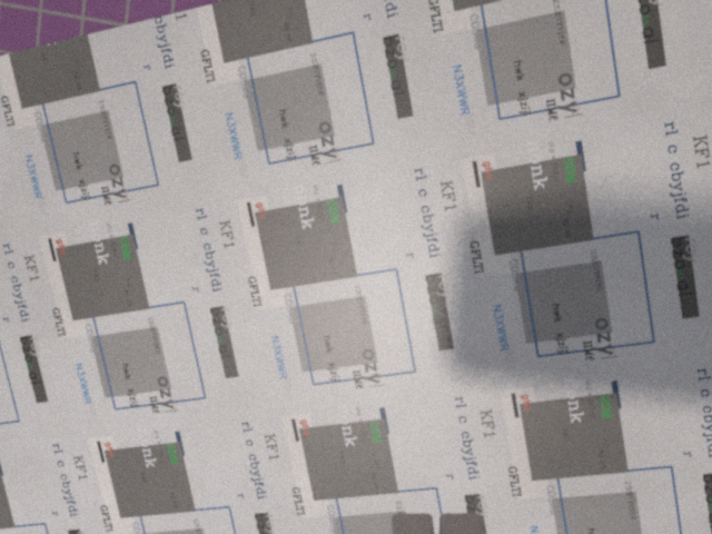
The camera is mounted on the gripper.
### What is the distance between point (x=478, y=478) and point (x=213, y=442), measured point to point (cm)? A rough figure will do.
7 cm

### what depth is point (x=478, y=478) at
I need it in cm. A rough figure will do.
20 cm

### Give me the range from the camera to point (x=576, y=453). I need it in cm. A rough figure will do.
19 cm

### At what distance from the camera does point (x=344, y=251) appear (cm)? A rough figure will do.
19 cm

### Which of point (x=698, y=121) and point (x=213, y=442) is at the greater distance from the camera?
point (x=213, y=442)

